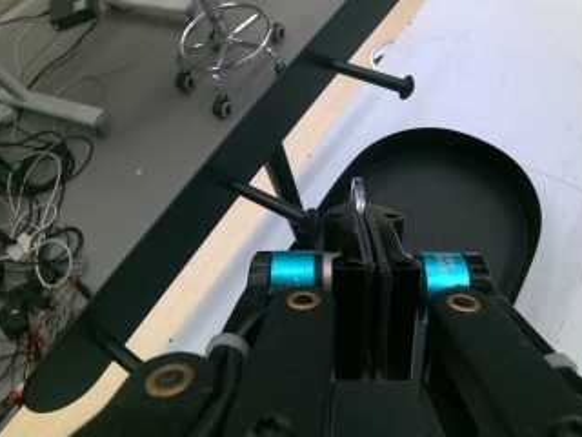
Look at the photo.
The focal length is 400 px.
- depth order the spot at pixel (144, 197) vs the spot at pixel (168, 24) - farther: the spot at pixel (168, 24)
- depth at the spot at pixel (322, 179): 0.36 m
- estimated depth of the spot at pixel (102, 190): 1.37 m
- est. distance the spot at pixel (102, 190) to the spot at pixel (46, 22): 1.10 m
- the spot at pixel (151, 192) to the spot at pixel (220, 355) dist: 1.33 m
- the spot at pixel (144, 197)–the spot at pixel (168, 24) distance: 0.86 m
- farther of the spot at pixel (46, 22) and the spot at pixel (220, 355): the spot at pixel (46, 22)
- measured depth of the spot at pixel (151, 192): 1.32 m
